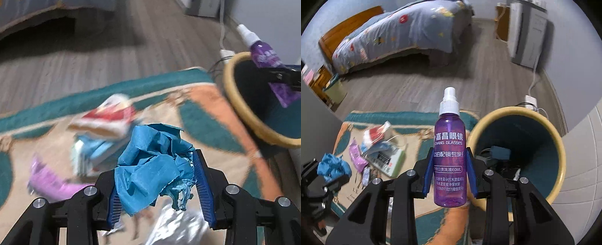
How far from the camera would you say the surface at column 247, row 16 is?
about 781 mm

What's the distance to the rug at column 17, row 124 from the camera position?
about 256 mm

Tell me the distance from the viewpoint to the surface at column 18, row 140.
about 245 mm

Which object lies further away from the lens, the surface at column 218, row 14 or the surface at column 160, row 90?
the surface at column 218, row 14

